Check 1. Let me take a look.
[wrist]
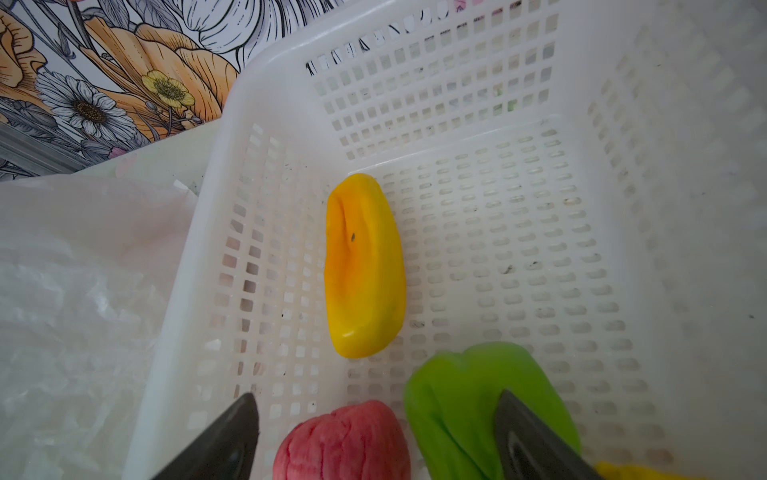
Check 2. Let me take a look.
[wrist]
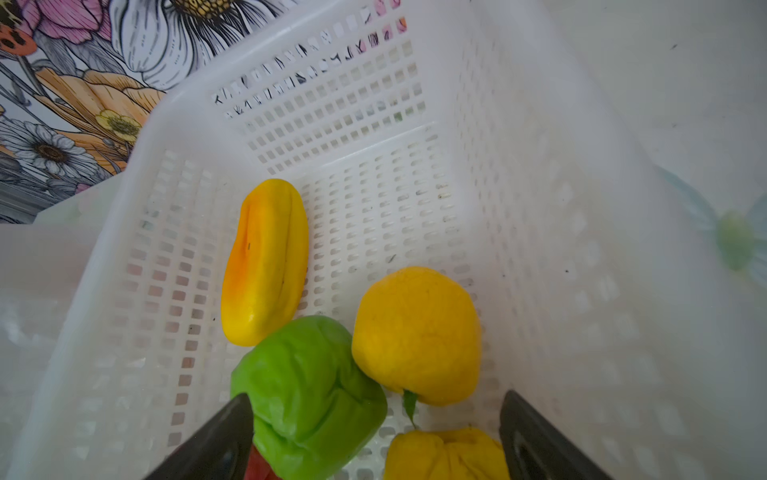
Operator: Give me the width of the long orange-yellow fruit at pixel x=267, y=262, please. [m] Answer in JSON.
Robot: {"value_m": 0.058}
